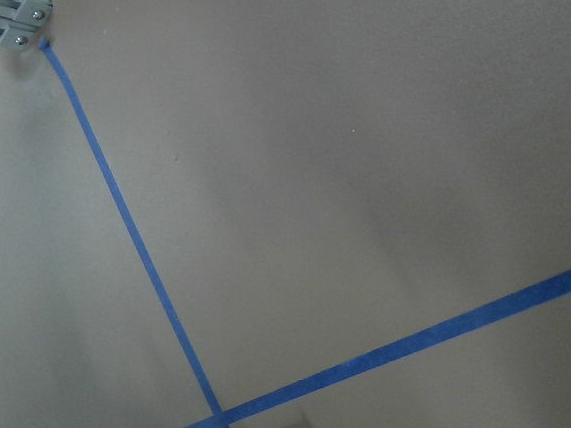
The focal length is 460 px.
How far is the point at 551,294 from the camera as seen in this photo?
0.742 ft

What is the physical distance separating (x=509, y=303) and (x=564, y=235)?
0.143 ft

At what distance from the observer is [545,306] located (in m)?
0.23

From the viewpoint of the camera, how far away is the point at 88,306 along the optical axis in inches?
16.68

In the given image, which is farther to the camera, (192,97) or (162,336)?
(162,336)

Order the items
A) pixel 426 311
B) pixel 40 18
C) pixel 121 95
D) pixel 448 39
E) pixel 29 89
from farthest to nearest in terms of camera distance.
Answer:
pixel 29 89, pixel 40 18, pixel 121 95, pixel 426 311, pixel 448 39

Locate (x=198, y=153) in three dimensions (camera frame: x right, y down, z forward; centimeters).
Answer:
(-6.3, -4.4, 33.5)

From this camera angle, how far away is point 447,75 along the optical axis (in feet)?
0.79

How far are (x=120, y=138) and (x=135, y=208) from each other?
5.8 cm

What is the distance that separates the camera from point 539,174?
0.732ft

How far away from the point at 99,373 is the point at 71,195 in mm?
166

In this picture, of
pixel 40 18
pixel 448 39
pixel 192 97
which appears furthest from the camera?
pixel 40 18

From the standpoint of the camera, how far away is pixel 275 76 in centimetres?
29.5

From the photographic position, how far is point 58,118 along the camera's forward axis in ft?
1.36

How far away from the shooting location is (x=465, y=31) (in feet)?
0.77

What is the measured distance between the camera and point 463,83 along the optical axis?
0.777 feet

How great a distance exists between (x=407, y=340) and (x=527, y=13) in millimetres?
183

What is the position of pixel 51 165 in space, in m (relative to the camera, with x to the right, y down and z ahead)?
(-0.217, -0.045, 0.429)

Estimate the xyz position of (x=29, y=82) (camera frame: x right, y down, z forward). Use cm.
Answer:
(-24.0, -12.3, 43.2)

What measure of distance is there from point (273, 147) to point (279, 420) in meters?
0.19

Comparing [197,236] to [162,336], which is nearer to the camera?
[197,236]

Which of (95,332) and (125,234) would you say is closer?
(125,234)

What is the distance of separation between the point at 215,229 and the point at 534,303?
208 millimetres
